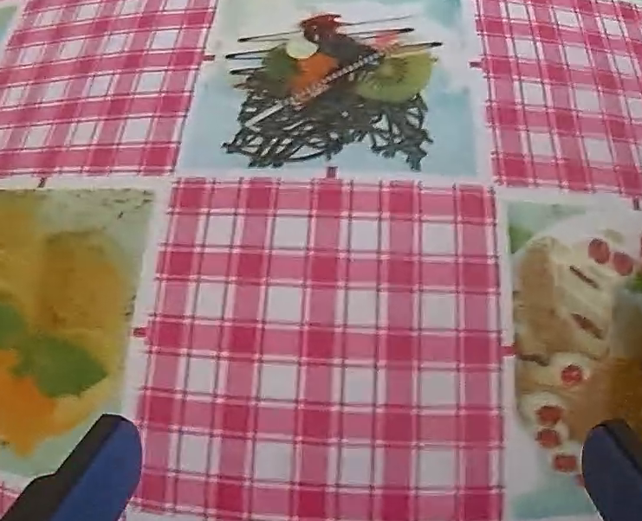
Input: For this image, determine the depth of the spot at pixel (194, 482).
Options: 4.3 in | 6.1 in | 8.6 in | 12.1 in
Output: 6.1 in
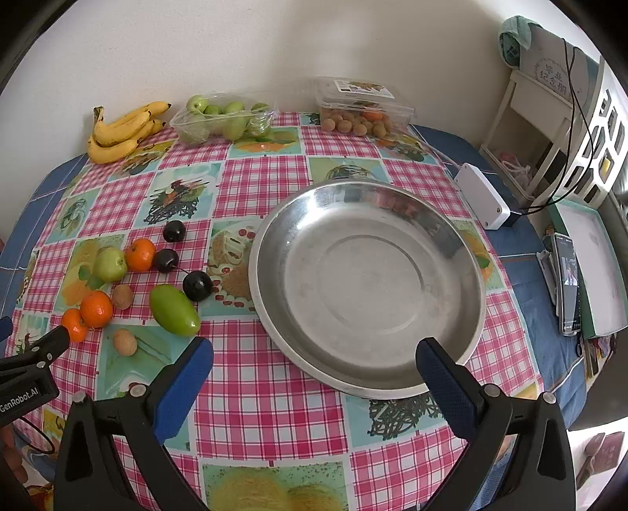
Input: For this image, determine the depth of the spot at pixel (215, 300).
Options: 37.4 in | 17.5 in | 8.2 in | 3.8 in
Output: 8.2 in
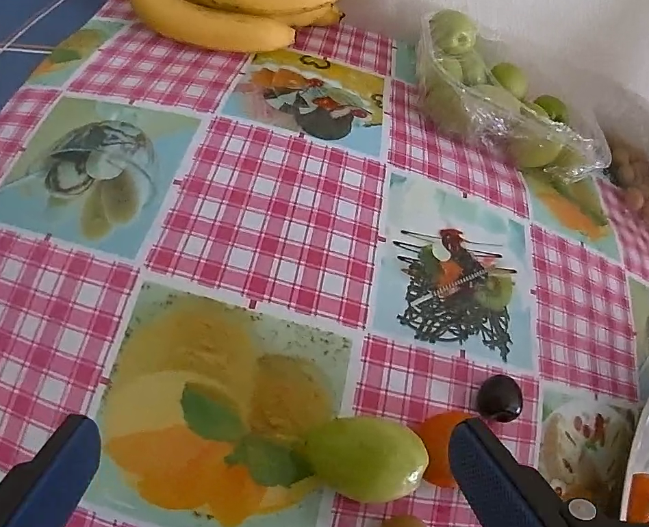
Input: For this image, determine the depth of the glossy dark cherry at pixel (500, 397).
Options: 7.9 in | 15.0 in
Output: 7.9 in
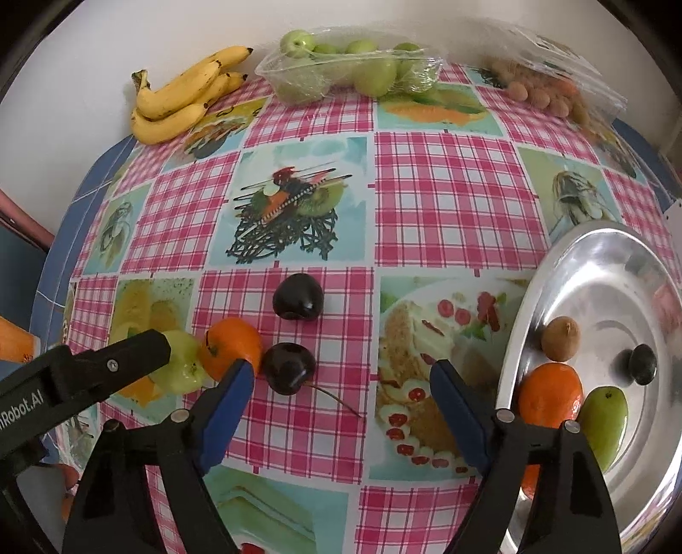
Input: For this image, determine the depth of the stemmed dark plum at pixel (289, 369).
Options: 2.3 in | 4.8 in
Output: 4.8 in
